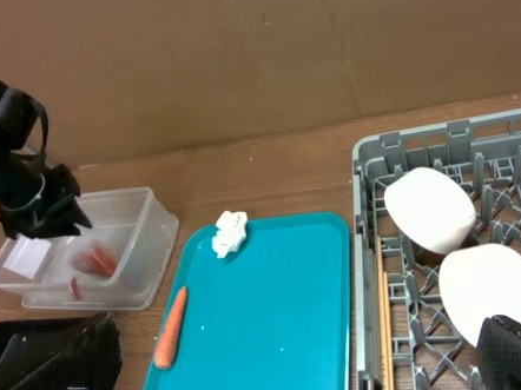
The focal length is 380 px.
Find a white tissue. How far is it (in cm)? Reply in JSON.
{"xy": [228, 239], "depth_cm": 63.0}
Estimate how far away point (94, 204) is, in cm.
74.2
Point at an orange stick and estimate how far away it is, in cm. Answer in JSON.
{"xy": [165, 351], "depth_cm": 56.6}
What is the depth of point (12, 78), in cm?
78.3
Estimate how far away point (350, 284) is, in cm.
54.5
